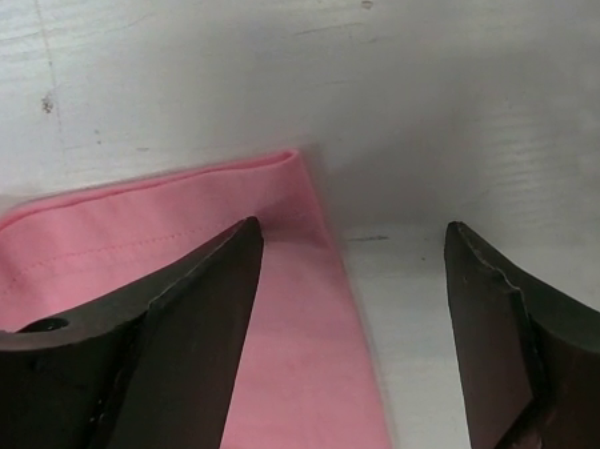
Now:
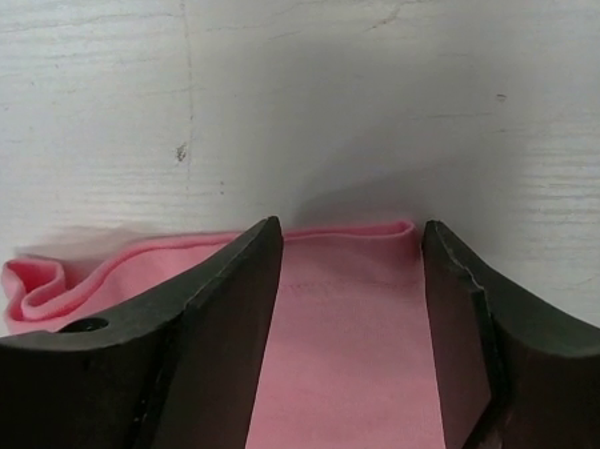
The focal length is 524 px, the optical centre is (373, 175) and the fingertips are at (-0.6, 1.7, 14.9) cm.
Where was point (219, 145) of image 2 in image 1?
[86, 91]
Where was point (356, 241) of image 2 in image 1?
[240, 176]
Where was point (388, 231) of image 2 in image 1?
[271, 161]
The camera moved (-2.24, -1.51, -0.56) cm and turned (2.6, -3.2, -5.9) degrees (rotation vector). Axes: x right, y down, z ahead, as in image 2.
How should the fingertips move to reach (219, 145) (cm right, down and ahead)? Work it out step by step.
Same point in image 1: (86, 91)
Lens distortion: small
Without the rotation = (86, 91) rotated by (-2.6, 3.2, 5.9) degrees = (133, 91)
Parallax in x = 133 - 219 = -86 px
Pixels from centre = 133 - 373 = -240 px
Depth = (focal length * move right - pixels from centre * move ahead) / parallax = (524 * (-2.24) - (-240) * (-0.56)) / (-86) = (-1173.76 - 134.4) / (-86) = -1308.16 / (-86) = 15.2 cm
Right of the camera = (x - centre x) * depth / focal length = (219 - 373) * 15.2 / 524 = -4.5 cm
Down from the camera = (y - centre y) * depth / focal length = (145 - 175) * 15.2 / 524 = -0.9 cm
From the fingertips = (right, down, depth) - fingertips = (-4.5, -0.9, 15.2) - (-0.6, 1.7, 14.9) = (-3.9, -2.6, 0.3) cm
Between the fingers? no
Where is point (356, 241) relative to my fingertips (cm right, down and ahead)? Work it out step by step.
Same point in image 1: (240, 176)
Lens distortion: small
Without the rotation = (240, 176) rotated by (-2.6, 3.2, 5.9) degrees = (270, 188)
Parallax in x = 270 - 356 = -86 px
Pixels from centre = 270 - 373 = -103 px
Depth = (focal length * move right - pixels from centre * move ahead) / parallax = (524 * (-2.24) - (-103) * (-0.56)) / (-86) = (-1173.76 - 57.68) / (-86) = -1231.44 / (-86) = 14.3 cm
Right of the camera = (x - centre x) * depth / focal length = (356 - 373) * 14.3 / 524 = -0.5 cm
Down from the camera = (y - centre y) * depth / focal length = (241 - 175) * 14.3 / 524 = 1.8 cm
From the fingertips = (right, down, depth) - fingertips = (-0.5, 1.8, 14.3) - (-0.6, 1.7, 14.9) = (0.1, 0.1, -0.6) cm
Between the fingers? yes
